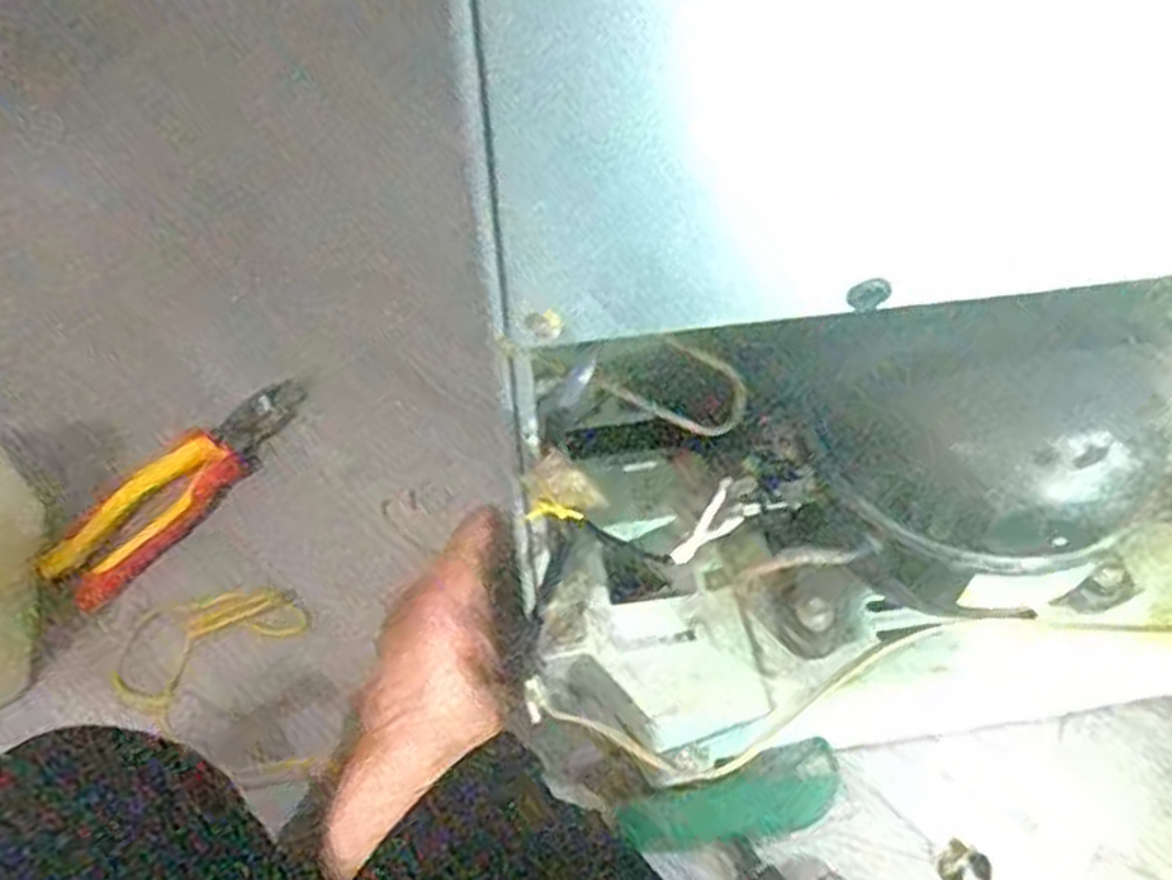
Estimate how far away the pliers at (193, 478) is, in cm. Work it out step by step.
Edges: (55, 583), (295, 378)
Real size parallel to the image plane ≈ 21.4 cm
Size in pixels = sqrt((295 - 55)^2 + (583 - 378)^2) = 316 px
Focal length ≈ 1010 px
Distance from the camera = focal length * real size / size in pixels = 1010 * 21.4 / 316 = 68.4 cm
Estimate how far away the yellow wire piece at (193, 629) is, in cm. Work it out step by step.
Edges: (121, 701), (285, 589)
Real size parallel to the image plane ≈ 12.3 cm
Size in pixels = sqrt((285 - 121)^2 + (701 - 589)^2) = 199 px
Distance from the camera = focal length * real size / size in pixels = 1010 * 12.3 / 199 = 62.4 cm
